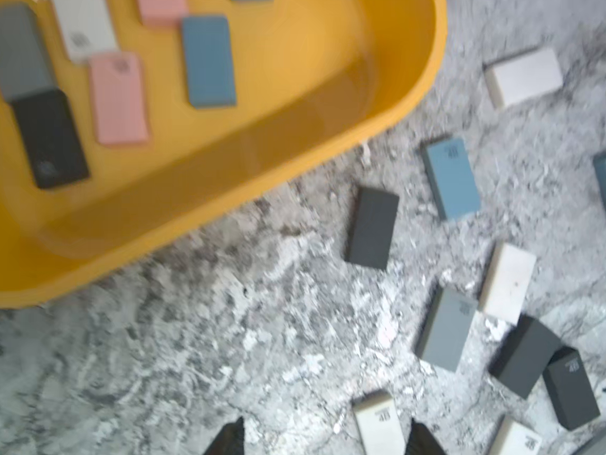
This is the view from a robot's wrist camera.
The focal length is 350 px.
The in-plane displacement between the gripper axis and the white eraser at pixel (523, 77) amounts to 5.0 in right and 2.9 in up.
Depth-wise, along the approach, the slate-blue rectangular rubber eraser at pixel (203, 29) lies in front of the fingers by 6.1 in.
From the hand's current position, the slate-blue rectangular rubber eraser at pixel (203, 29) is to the left.
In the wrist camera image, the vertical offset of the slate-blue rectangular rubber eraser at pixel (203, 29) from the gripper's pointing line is 3.8 in up.
